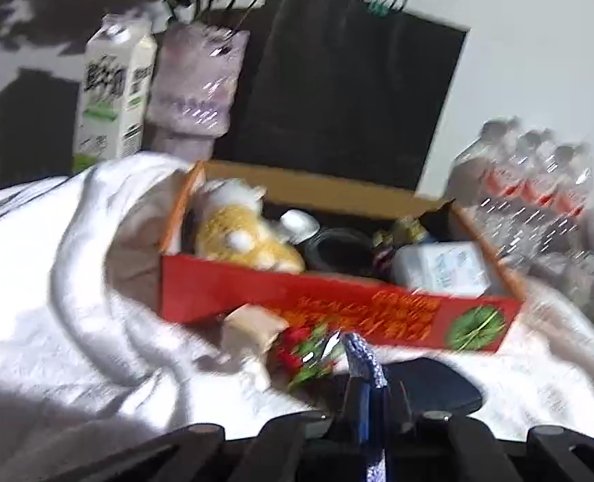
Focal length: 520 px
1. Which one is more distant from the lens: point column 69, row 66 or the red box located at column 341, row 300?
point column 69, row 66
